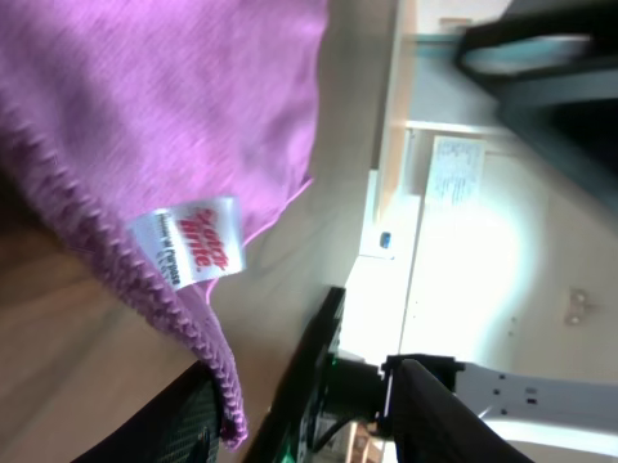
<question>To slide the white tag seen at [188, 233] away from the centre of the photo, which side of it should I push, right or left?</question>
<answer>right</answer>
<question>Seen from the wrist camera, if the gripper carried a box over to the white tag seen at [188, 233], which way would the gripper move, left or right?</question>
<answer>left</answer>
